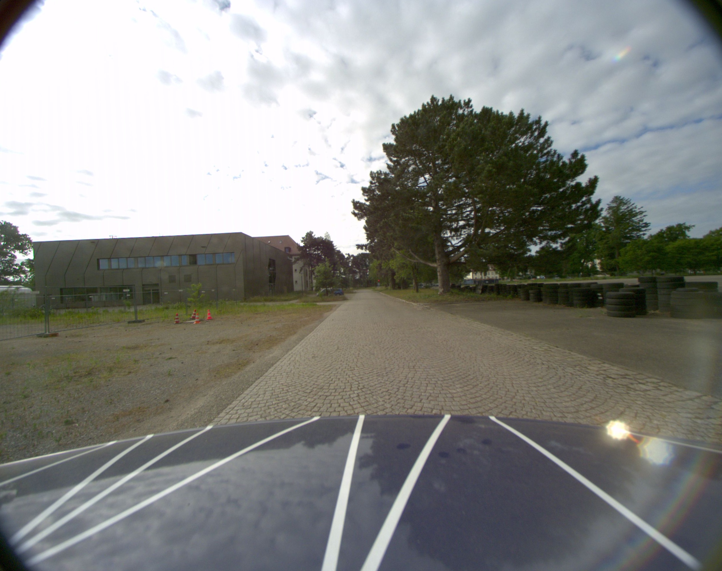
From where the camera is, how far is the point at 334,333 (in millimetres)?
9261

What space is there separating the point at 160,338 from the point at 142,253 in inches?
1465

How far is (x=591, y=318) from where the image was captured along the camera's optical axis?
9.12 meters

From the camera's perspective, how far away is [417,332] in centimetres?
870

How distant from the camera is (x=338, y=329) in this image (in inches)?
392

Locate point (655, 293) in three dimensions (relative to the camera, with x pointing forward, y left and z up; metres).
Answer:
(9.38, -10.86, -0.20)

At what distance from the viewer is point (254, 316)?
16144 millimetres

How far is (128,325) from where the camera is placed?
13.4 metres

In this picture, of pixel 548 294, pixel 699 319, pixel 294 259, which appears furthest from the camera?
pixel 294 259

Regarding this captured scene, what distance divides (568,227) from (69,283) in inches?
2338

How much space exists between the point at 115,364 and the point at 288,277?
5489 centimetres

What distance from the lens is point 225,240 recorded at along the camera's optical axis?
3666 cm

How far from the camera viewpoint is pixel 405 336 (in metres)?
7.96

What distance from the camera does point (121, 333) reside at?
11.0 meters

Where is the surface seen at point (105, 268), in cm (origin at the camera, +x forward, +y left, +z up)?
(3689, 3740, 286)

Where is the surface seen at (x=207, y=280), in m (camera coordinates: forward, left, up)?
(36.82, 22.48, 1.16)

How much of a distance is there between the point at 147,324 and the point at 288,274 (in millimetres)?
46454

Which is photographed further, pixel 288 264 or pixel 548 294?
pixel 288 264

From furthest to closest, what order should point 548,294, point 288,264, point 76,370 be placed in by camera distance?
point 288,264 → point 548,294 → point 76,370

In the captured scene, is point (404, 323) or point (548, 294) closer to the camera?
point (404, 323)

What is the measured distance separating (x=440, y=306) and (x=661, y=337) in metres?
10.1

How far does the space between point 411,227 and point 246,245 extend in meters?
30.1

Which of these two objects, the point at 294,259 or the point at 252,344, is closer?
the point at 252,344
